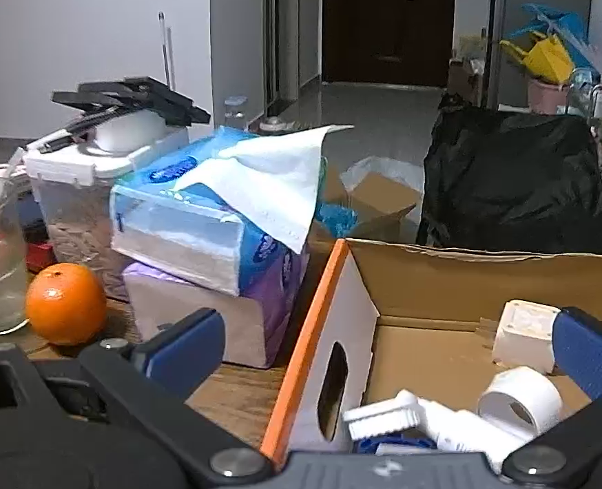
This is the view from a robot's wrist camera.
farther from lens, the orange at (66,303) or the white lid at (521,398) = orange
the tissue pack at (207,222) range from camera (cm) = 30.0
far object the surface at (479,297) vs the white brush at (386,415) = surface at (479,297)
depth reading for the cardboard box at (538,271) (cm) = 32.9
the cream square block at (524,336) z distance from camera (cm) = 30.6
